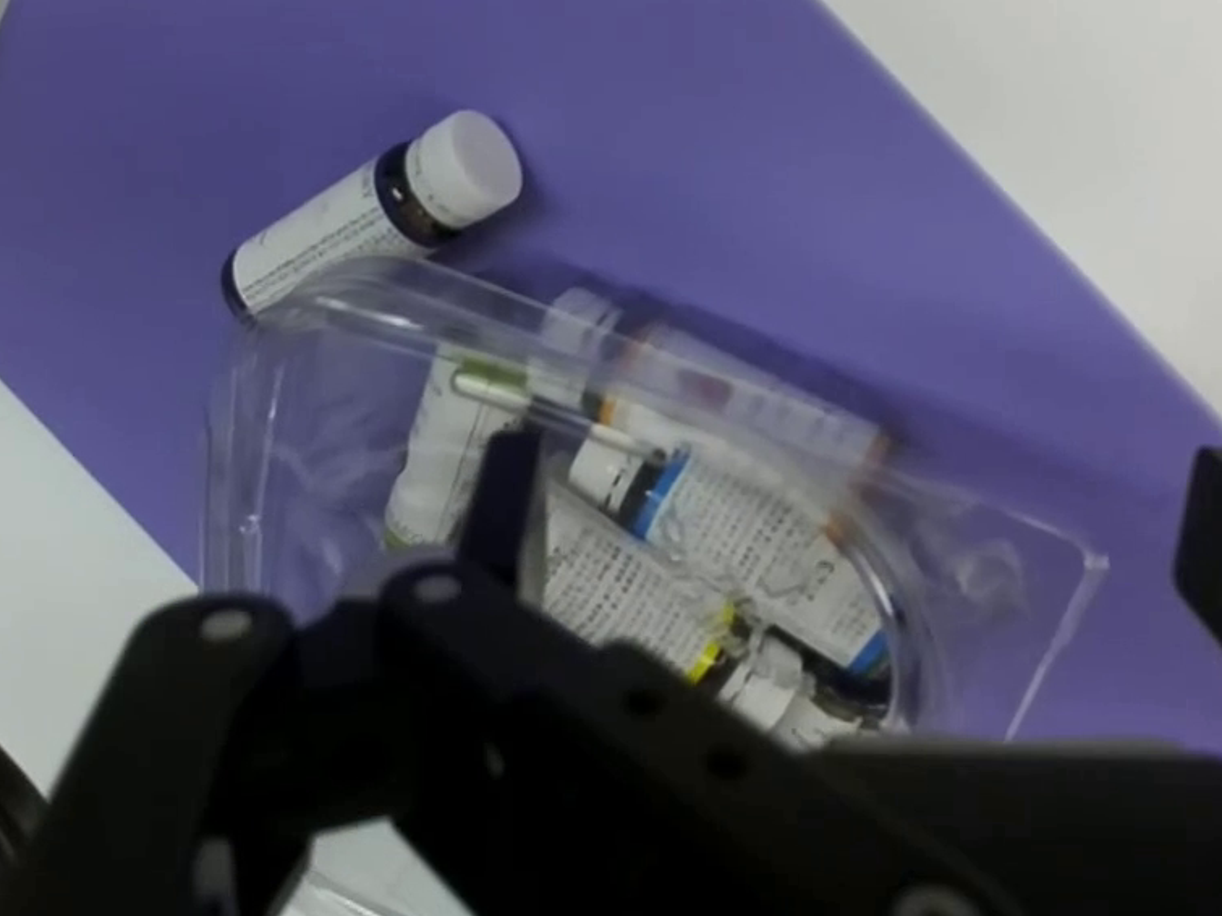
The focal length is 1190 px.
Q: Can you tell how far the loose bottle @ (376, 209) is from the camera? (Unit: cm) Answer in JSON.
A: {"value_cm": 25.0}
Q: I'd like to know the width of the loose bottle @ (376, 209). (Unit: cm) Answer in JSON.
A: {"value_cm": 2.0}
